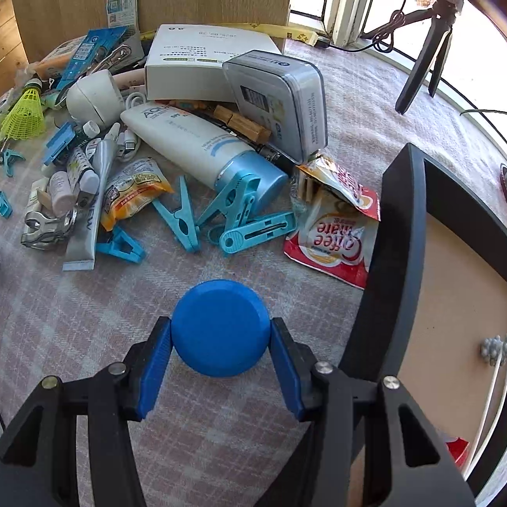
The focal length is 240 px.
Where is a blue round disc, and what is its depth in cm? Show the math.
Location: (220, 323)
Edges: (171, 328), (270, 328)
Size in the image = 270 − 171 = 99 px
True size ≈ 4.5 cm
Depth = focal length × true size ÷ size in the image = 240 × 4.5 ÷ 99 = 10.9 cm
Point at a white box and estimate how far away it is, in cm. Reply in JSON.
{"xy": [187, 55], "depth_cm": 13.2}
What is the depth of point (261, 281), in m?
0.144
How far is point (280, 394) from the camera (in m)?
0.126
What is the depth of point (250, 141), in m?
0.157
